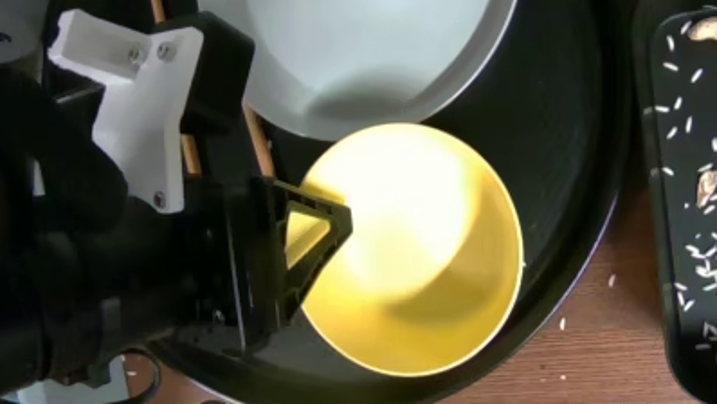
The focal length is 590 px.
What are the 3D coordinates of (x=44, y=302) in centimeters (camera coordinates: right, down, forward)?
(-9.2, 3.0, 18.1)

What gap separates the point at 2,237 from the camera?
164 millimetres

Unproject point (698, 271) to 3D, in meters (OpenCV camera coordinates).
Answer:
(0.164, 0.033, 0.265)

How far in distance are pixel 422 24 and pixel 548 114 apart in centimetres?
8.4

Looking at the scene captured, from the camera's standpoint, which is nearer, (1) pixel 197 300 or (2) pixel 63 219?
(2) pixel 63 219

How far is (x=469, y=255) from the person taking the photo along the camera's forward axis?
307 mm

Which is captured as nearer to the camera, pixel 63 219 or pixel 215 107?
pixel 63 219

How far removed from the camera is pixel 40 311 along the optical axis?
18.1cm

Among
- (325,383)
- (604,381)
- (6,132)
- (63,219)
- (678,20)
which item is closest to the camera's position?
(6,132)

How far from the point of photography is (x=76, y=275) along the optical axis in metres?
0.190

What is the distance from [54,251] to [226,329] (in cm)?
6.8

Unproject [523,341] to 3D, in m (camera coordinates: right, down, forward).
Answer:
(0.083, 0.070, 0.283)

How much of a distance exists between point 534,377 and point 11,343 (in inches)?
9.32

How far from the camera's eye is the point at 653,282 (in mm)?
276

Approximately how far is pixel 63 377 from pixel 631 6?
27.8 cm

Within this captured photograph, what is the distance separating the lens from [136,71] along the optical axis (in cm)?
23.7

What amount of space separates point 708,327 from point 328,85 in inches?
9.29

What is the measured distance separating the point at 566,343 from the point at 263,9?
0.254 meters

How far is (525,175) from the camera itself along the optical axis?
0.971ft

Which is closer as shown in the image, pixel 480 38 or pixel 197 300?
pixel 197 300

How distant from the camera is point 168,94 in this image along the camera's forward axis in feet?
0.740

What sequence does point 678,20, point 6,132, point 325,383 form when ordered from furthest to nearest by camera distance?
point 325,383, point 678,20, point 6,132

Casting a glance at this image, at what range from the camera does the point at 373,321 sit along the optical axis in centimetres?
31.3
